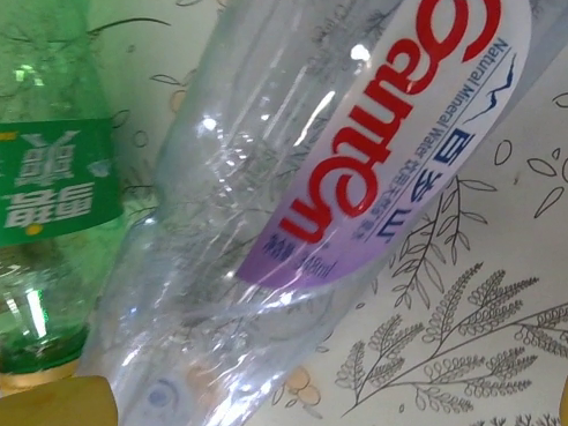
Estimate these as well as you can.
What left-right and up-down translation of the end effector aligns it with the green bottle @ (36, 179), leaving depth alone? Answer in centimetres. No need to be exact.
Left 8 centimetres and up 3 centimetres.
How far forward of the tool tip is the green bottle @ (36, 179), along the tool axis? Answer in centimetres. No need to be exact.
4 centimetres.
